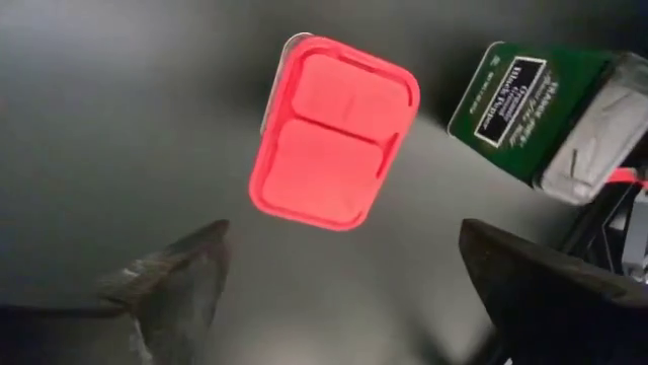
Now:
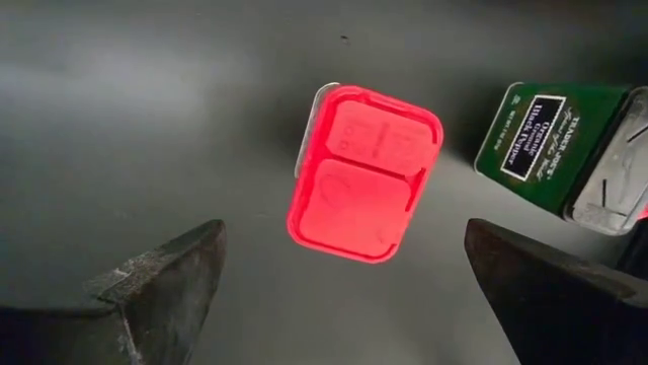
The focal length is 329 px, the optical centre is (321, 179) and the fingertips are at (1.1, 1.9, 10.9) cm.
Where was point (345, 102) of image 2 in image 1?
[315, 57]
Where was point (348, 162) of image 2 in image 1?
[316, 125]
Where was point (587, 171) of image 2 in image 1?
[560, 140]
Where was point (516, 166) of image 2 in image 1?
[490, 131]
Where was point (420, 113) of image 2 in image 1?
[396, 71]
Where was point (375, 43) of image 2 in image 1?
out of view
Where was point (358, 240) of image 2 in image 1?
[325, 207]
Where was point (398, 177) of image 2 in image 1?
[369, 142]
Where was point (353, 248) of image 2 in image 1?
[320, 215]
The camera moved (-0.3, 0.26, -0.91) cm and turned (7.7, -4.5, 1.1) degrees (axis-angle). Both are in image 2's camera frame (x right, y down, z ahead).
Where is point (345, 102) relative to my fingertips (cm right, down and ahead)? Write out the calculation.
Match in image 1: (315, 57)
Lens distortion: small
Without the rotation = (315, 57) rotated by (-7.7, 4.5, -1.1) degrees = (339, 105)
Parallax in x = 339 − 345 = -6 px, too small to triangulate
Depth by eye ≈ 11.1 cm
Right of the camera = (x − centre x) × depth ÷ focal length = (345 − 321) × 11.1 ÷ 329 = 0.8 cm
Down from the camera = (y − centre y) × depth ÷ focal length = (102 − 179) × 11.1 ÷ 329 = -2.6 cm
Offset = (right, down, depth) − fingertips = (0.8, -2.6, 11.1) − (1.1, 1.9, 10.9) = (-0.3, -4.5, 0.2) cm
Between the fingers? no
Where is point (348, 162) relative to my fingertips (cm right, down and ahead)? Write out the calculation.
Match in image 1: (316, 125)
Lens distortion: small
Without the rotation = (316, 125) rotated by (-7.7, 4.5, -1.1) degrees = (341, 170)
Parallax in y = 170 − 162 = 8 px, too small to triangulate
Depth by eye ≈ 11.6 cm
Right of the camera = (x − centre x) × depth ÷ focal length = (348 − 321) × 11.6 ÷ 329 = 1.0 cm
Down from the camera = (y − centre y) × depth ÷ focal length = (162 − 179) × 11.6 ÷ 329 = -0.6 cm
Offset = (right, down, depth) − fingertips = (1.0, -0.6, 11.6) − (1.1, 1.9, 10.9) = (-0.1, -2.5, 0.7) cm
Between the fingers? no
